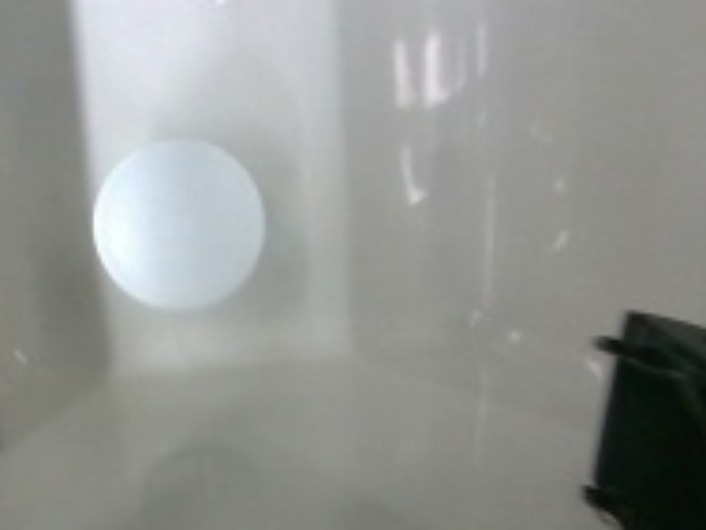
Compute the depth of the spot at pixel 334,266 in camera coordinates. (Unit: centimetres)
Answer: 25.9
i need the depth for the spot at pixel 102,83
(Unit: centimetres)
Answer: 23.5
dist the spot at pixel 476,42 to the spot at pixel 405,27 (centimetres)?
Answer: 2.2
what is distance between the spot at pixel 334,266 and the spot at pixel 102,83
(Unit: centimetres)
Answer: 9.0
